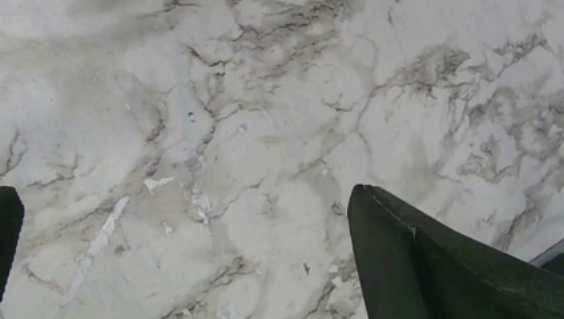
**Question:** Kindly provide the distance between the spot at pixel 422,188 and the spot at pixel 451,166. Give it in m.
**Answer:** 0.044 meters

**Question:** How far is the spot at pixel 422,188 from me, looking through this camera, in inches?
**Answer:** 18.7 inches

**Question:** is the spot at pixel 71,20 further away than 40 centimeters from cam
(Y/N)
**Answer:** N

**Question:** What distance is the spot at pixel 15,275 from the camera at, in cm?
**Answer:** 26.1 centimeters

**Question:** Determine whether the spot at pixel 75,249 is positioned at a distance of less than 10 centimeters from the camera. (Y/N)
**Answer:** N

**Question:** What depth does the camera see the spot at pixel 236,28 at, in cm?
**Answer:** 34.3 centimeters

